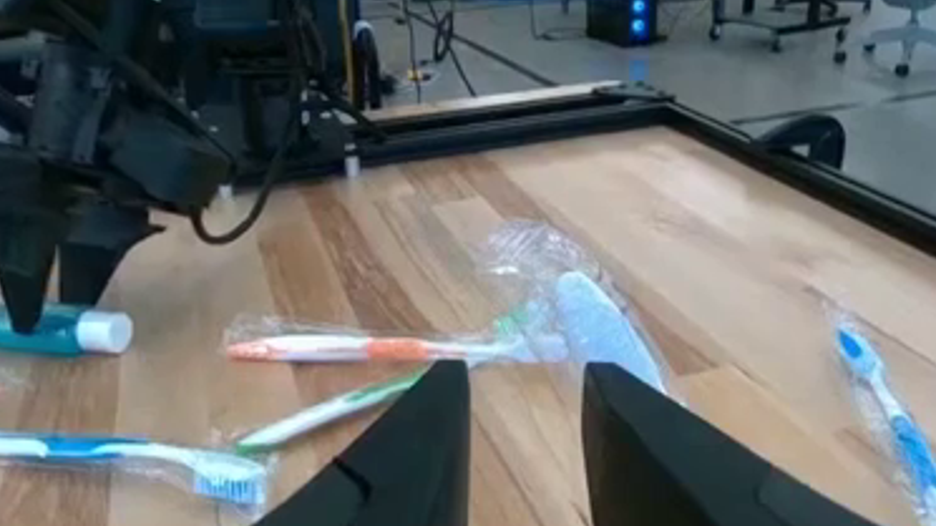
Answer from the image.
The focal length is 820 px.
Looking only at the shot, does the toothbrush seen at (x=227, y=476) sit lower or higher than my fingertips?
lower
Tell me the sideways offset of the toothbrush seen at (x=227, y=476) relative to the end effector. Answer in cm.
10.2 to the left
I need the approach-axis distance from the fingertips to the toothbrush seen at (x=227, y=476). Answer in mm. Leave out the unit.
186
